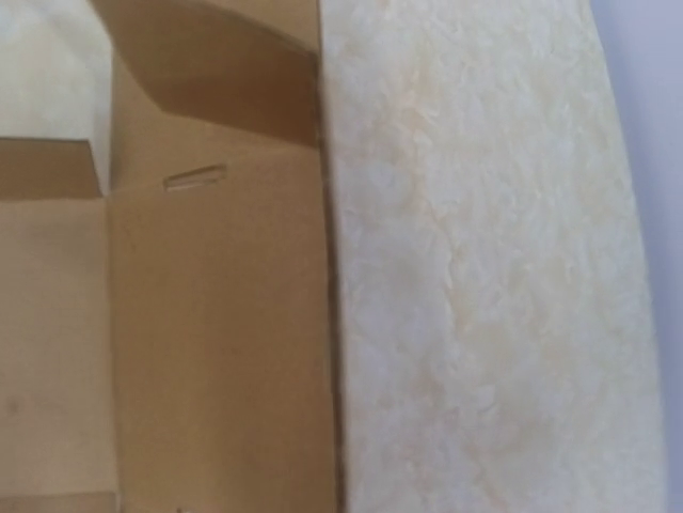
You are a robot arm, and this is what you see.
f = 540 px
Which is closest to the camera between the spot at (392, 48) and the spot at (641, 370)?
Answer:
The spot at (392, 48)
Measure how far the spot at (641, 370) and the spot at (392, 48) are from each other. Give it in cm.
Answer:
Approximately 31.6 centimeters
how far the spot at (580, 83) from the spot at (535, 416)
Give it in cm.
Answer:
Approximately 24.6 centimeters
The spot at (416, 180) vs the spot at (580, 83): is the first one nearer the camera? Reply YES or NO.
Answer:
YES
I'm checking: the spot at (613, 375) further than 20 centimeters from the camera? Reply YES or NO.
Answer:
YES
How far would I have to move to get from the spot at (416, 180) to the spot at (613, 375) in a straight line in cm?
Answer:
Approximately 22.4 centimeters
